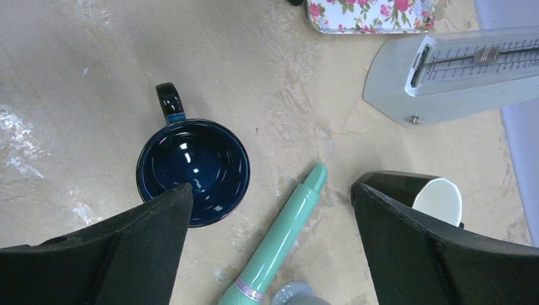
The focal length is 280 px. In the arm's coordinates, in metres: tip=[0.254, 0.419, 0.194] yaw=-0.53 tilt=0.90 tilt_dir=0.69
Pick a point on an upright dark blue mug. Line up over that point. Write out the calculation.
Upright dark blue mug: at (193, 168)
Spot straight below the gripper: (212, 181)
Error right in the image ≈ -0.020 m
Error up in the image ≈ 0.015 m
Image right, in the arm's axes = (cos(yaw), sin(yaw)) = (cos(-0.53), sin(-0.53)) = (0.863, -0.506)
Image up, in the arm's axes = (-sin(yaw), cos(yaw)) = (0.506, 0.863)
Move = error right × image right + error up × image up = -0.020 × (0.863, -0.506) + 0.015 × (0.506, 0.863) = (-0.010, 0.023) m
New position = tip + move = (0.254, 0.419) + (-0.010, 0.023) = (0.244, 0.442) m
Length of the move = √((-0.010)² + 0.023²) = 0.025 m
Already lined up (within 0.02 m)? 0.025 ≥ 0.02, so no
